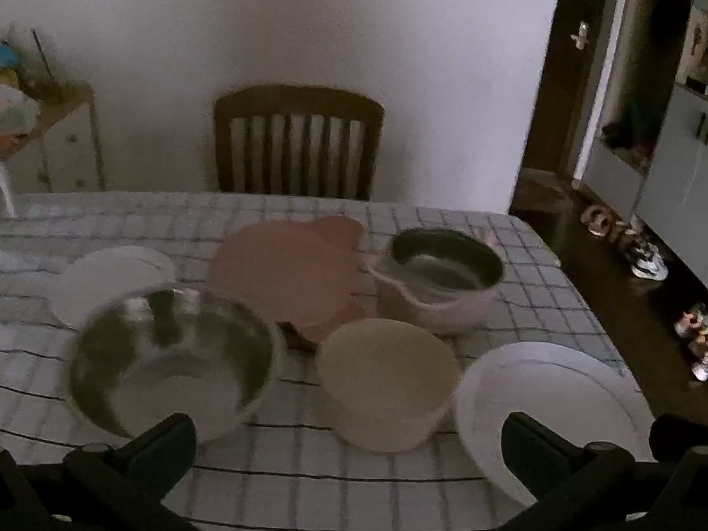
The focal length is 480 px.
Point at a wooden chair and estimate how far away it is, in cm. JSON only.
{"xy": [298, 141], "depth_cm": 131.1}
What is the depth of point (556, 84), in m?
2.751
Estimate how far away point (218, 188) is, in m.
1.396
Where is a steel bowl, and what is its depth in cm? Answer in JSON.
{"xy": [175, 363], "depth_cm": 43.0}
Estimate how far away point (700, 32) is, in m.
1.711
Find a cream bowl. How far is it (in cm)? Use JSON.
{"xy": [387, 382], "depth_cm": 38.0}
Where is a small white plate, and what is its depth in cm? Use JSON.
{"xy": [115, 281], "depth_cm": 51.8}
